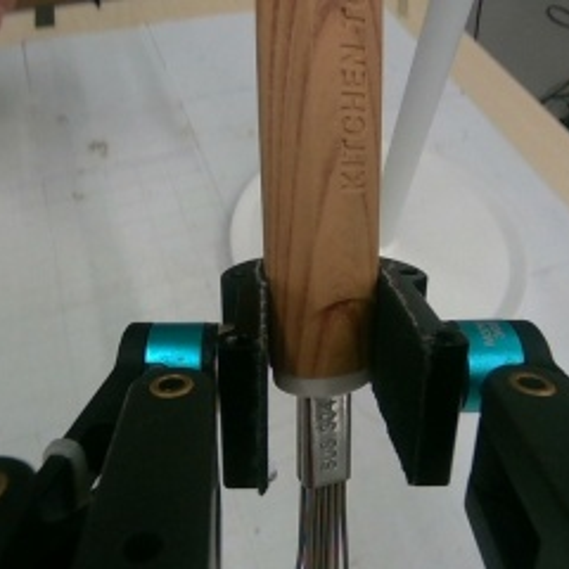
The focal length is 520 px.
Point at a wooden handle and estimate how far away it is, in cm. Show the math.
Pixel: (318, 34)
Edges: (264, 189), (378, 189)
Size in pixels = 378 - 264 = 114 px
Actual size ≈ 2.0 cm
Distance from the camera = focal length · actual size / size in pixels = 520 · 2.0 / 114 = 9.1 cm
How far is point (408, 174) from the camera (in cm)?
30.5
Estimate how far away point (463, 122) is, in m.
0.46
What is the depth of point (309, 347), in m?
0.10
